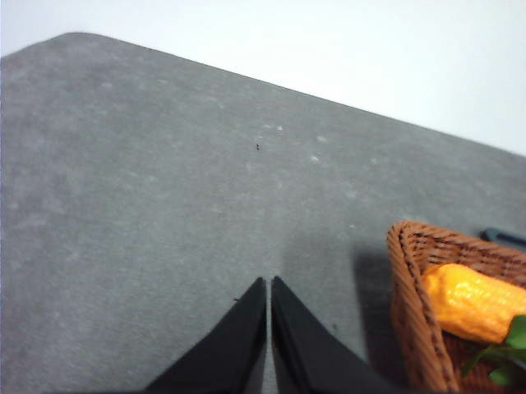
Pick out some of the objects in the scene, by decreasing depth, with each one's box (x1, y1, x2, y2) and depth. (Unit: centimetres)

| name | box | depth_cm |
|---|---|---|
| dark plastic object | [482, 227, 526, 252] | 46.2 |
| green leaf | [489, 364, 516, 386] | 25.5 |
| green leaf | [487, 346, 526, 363] | 25.5 |
| green leaf | [460, 346, 494, 378] | 25.5 |
| brown wicker basket | [387, 221, 526, 393] | 19.2 |

